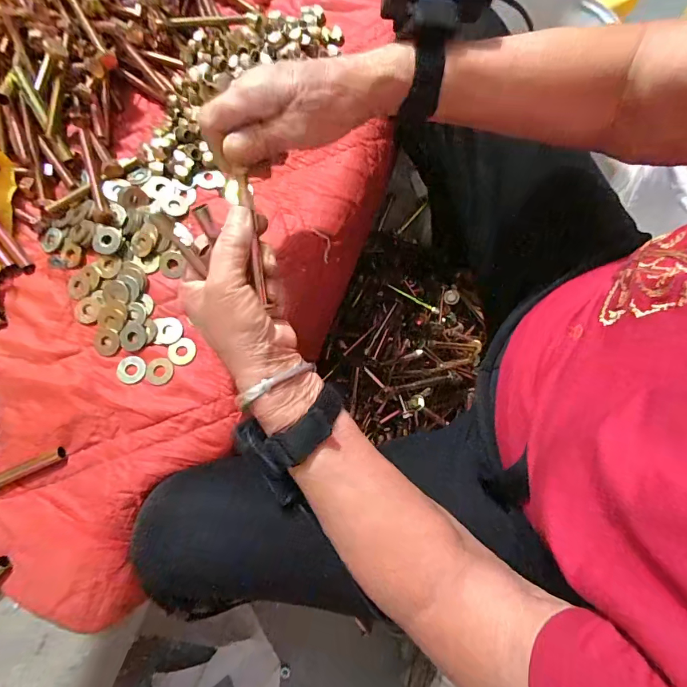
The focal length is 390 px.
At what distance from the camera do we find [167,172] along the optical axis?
388 millimetres

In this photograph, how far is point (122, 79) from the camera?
1.353 feet

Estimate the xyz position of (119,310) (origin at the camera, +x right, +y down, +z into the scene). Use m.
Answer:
(-0.206, -0.031, 0.360)

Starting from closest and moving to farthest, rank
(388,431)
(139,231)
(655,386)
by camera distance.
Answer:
(655,386) → (139,231) → (388,431)

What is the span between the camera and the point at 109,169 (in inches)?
14.96

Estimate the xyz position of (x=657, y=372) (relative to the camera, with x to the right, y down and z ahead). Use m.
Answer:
(0.168, 0.016, 0.210)

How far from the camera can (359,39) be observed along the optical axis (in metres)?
0.418

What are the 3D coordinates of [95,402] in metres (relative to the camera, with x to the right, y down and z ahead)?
(-0.218, 0.052, 0.345)

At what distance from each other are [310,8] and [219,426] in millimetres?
448

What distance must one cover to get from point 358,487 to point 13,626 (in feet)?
1.053

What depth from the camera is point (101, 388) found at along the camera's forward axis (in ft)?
1.140

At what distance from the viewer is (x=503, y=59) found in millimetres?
269

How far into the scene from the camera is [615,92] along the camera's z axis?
269 millimetres

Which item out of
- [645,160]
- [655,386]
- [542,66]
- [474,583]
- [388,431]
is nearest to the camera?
[655,386]

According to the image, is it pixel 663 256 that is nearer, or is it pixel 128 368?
pixel 663 256

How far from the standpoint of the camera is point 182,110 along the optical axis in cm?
39.9

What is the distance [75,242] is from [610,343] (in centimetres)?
45.4

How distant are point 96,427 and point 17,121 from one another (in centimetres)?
30.0

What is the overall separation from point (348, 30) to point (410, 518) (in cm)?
48.4

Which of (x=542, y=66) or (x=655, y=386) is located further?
(x=542, y=66)

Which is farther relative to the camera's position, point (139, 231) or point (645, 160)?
point (139, 231)

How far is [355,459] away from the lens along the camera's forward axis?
0.902 ft

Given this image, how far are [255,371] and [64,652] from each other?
11.49 inches
